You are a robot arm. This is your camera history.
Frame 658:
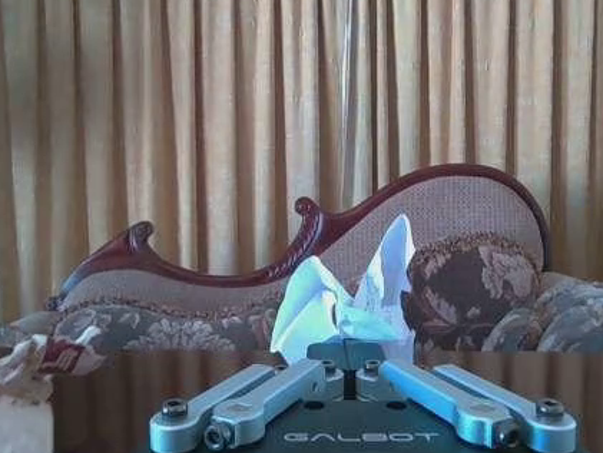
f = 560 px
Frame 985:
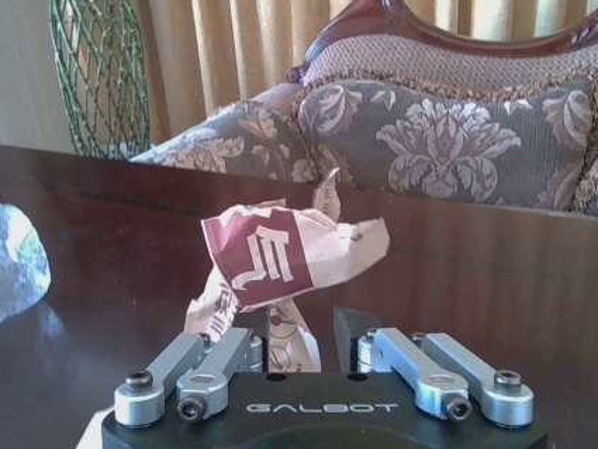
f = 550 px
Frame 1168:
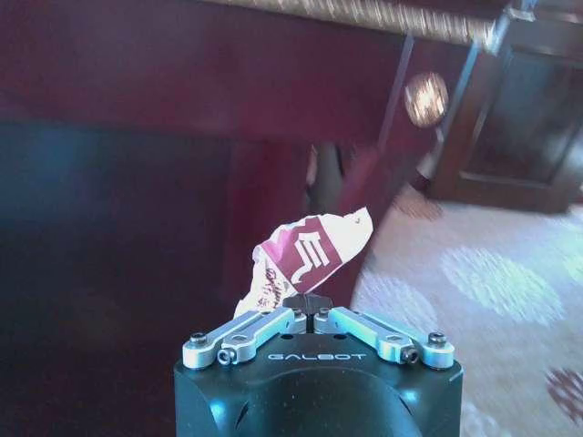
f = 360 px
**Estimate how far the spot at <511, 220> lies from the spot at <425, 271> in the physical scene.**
Approx. 2.9 feet.

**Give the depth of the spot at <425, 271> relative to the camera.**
Approx. 4.5 feet.

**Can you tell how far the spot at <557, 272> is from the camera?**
Approx. 4.9 feet.

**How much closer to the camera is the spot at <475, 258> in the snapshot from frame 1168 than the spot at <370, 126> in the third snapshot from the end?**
2.9 feet.

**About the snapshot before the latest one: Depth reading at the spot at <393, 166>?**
Approx. 4.4 feet.

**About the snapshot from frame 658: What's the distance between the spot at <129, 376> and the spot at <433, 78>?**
Approx. 6.8 feet.

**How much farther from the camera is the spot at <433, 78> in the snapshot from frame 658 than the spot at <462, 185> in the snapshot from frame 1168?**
1.5 feet.

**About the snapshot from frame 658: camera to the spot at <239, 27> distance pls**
Approx. 7.9 feet.

